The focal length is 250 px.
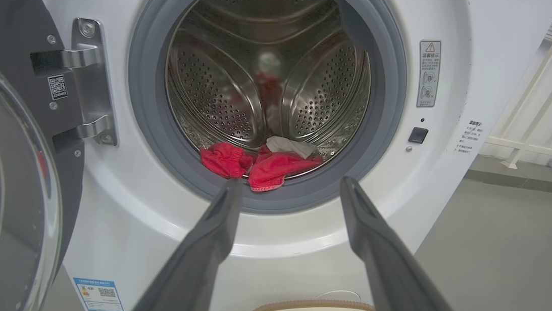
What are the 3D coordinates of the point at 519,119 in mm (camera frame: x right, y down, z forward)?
(1320, -195, 1197)

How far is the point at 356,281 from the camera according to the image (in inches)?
17.46

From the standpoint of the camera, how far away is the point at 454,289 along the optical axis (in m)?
0.648

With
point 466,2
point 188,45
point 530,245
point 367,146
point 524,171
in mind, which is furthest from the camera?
point 524,171

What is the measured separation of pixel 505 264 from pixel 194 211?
1026 mm

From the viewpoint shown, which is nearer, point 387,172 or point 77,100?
point 77,100

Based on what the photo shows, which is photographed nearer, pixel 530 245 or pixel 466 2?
pixel 466 2

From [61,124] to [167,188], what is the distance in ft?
0.479

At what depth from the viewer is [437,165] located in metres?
0.326

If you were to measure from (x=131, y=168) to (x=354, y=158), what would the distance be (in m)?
0.298

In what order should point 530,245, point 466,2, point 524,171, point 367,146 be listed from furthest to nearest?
1. point 524,171
2. point 530,245
3. point 367,146
4. point 466,2

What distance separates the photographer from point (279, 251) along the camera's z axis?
399 mm

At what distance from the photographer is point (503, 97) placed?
0.276m

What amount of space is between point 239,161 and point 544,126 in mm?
1745

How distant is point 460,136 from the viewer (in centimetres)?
30.3

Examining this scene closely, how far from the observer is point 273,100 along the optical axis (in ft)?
2.074

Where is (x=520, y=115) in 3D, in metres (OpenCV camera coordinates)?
(1.315, -0.212, 1.183)

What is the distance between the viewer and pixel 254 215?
1.236 feet

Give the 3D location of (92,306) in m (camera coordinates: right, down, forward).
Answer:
(-0.326, 0.269, 0.444)

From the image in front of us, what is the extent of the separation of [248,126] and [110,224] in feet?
1.235

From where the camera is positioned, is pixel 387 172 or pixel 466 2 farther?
pixel 387 172

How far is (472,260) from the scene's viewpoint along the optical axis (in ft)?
2.502

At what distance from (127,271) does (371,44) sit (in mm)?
477
